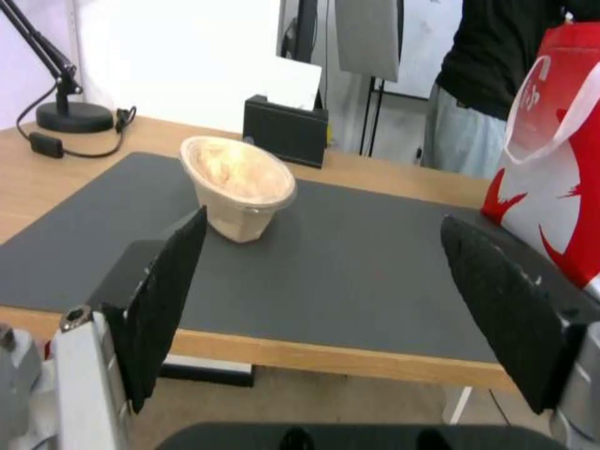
(1) the depth at the surface at x=70, y=119?
Solution: 611 millimetres from the camera.
(2) Please estimate how far the surface at x=70, y=119 lies from the surface at x=484, y=103.
Solution: Somewhere around 1415 millimetres.
(3) Along the viewing direction, how far away is the surface at x=196, y=54?
Solution: Roughly 835 millimetres.
(4) The surface at x=44, y=295 is how far from the camera?
Solution: The surface at x=44, y=295 sits about 278 millimetres away.
(5) Is the surface at x=484, y=407 more in the foreground than the surface at x=555, y=132? Answer yes or no.
Solution: No.
(6) From the camera, how far is the surface at x=356, y=31?
Solution: About 1928 millimetres.
